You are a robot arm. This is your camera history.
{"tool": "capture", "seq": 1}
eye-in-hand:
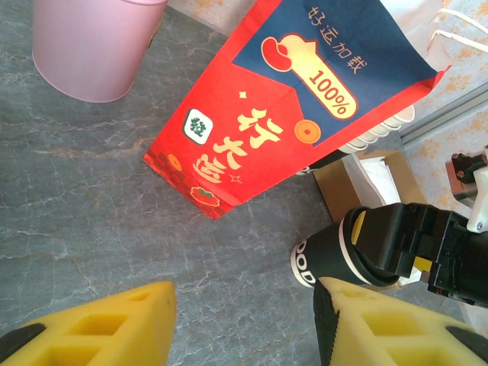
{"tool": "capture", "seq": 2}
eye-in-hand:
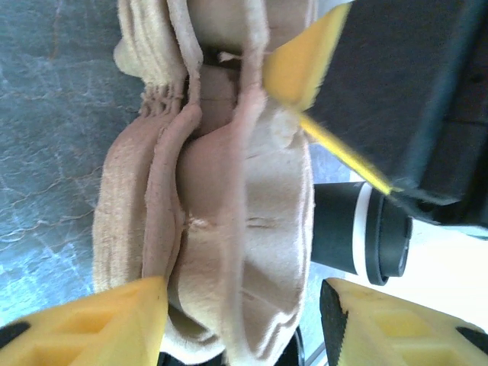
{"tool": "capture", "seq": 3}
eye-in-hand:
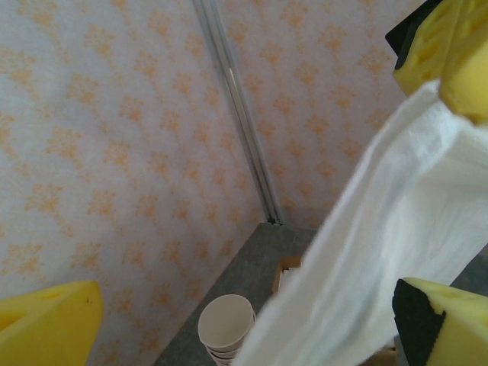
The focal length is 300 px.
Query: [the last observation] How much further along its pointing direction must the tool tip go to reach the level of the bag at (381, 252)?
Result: 0.7 cm
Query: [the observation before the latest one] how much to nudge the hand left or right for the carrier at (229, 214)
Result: left: 0.4 cm
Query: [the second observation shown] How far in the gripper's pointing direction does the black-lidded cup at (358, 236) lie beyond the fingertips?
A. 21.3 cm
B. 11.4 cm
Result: B
